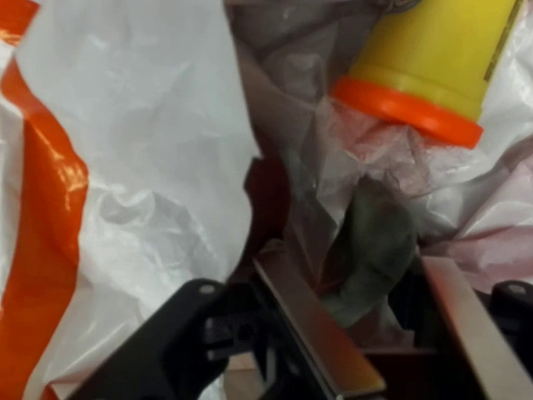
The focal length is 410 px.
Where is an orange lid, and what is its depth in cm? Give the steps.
Location: (377, 100)
Edge pixels: (335, 84), (479, 137)
Size in the image = √((479 − 335)² + (137 − 84)²) = 153 px
Physical size ≈ 4.7 cm
Distance = focal length × physical size ÷ size in the image = 410 × 4.7 ÷ 153 = 12.6 cm
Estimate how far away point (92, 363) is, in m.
0.140
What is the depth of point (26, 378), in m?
0.140
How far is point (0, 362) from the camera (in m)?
0.134
